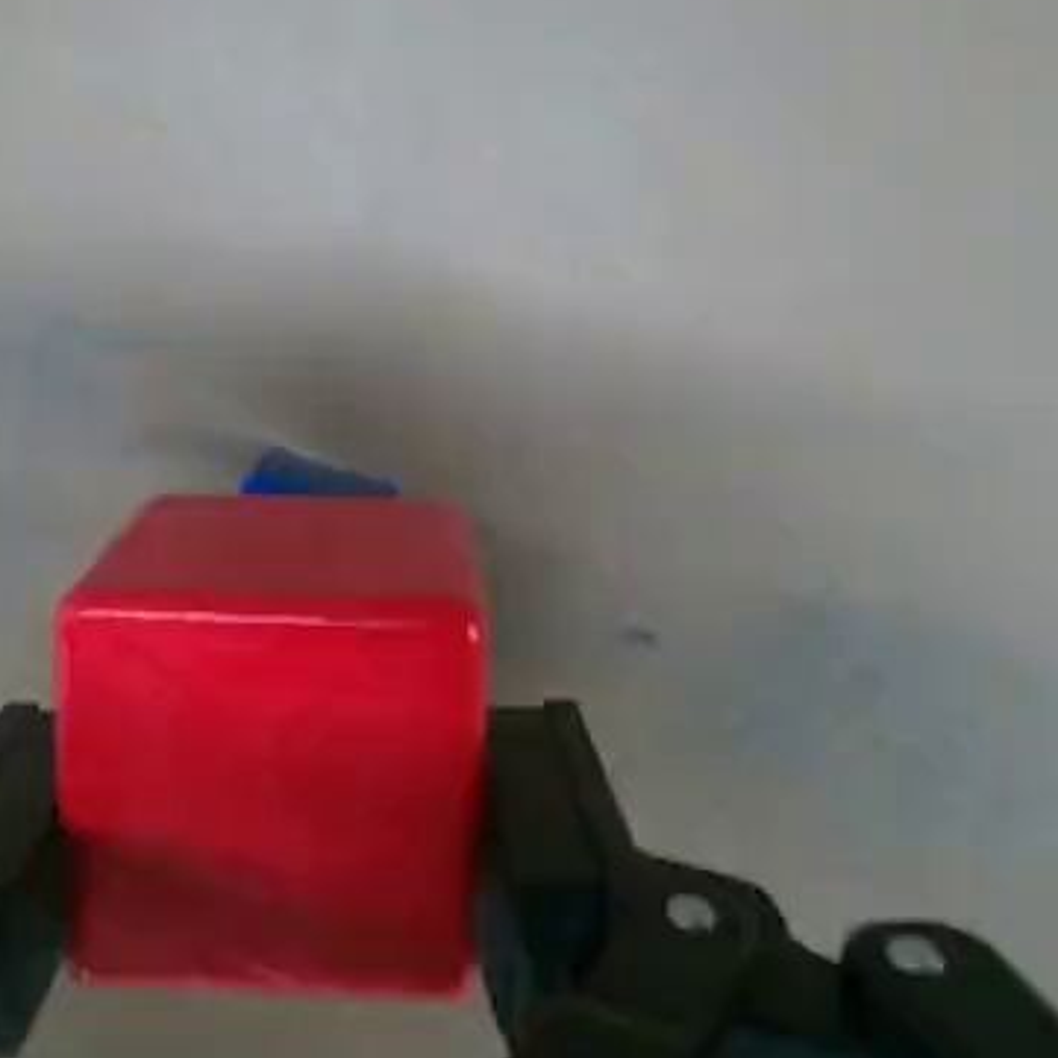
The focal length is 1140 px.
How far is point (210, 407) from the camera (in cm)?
25.5
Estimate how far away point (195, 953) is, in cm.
11.9
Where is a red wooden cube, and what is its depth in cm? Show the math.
Location: (271, 745)
Endpoints: (55, 719), (487, 731)
Size in the image = sqrt((487 - 55)^2 + (731 - 719)^2) = 432 px
True size ≈ 4.5 cm
Depth = focal length * true size / size in the image = 1140 * 4.5 / 432 = 11.9 cm
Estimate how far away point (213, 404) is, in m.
0.255
